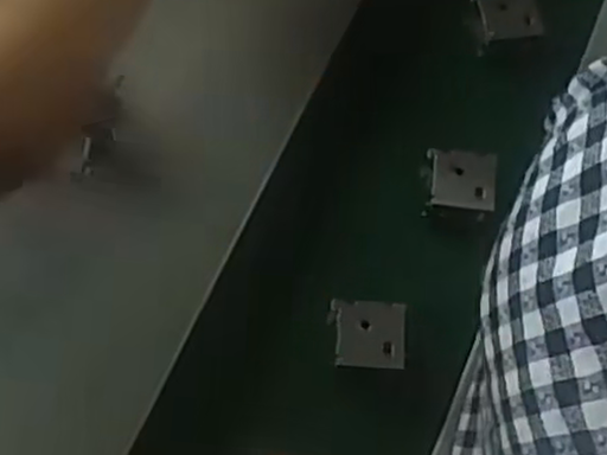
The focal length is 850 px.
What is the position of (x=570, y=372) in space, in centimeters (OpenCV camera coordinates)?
(7.4, 4.0, 23.8)

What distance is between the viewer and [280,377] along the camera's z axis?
462 millimetres

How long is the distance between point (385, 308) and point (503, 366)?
0.11 meters

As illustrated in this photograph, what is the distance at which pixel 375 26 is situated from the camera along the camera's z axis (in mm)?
457

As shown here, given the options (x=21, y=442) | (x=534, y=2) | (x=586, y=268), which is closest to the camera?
(x=586, y=268)

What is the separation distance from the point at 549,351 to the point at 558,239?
0.104 ft

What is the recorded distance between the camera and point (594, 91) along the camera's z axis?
0.25 meters

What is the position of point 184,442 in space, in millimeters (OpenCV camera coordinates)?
(-62, 113, 442)

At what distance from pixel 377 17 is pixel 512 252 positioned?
226mm

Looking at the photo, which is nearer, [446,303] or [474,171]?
[474,171]

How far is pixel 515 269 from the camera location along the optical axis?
0.26m

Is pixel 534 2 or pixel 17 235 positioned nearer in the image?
pixel 17 235

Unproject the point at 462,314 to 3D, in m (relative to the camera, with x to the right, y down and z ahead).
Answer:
(0.086, 0.047, 0.463)

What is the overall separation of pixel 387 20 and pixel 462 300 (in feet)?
0.51

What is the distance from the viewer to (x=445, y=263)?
46.6 centimetres

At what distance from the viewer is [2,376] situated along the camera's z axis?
372 mm

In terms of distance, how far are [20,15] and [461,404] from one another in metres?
0.24

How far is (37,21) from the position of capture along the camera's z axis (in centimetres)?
27.3

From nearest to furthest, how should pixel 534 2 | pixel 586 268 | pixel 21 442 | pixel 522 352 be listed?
pixel 586 268 < pixel 522 352 < pixel 21 442 < pixel 534 2

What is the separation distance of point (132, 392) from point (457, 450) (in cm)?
14.5

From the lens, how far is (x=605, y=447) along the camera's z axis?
0.753ft

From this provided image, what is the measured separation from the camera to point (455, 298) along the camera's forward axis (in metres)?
0.47

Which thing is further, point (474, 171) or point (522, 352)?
point (474, 171)
